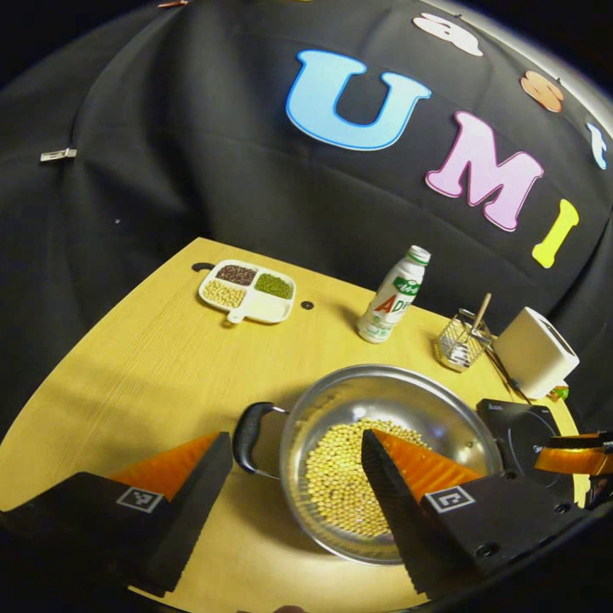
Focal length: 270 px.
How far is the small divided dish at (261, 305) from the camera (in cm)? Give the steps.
Actual size ≈ 16.2 cm
Opposite edges: (203, 281), (292, 308)
Apparent size = √((292 − 203)² + (308 − 281)²) = 93 px
Depth = focal length × actual size / apparent size = 270 × 16.2 / 93 = 47.0 cm
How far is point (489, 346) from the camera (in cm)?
60.2
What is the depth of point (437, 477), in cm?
8.2
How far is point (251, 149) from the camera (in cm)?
50.9
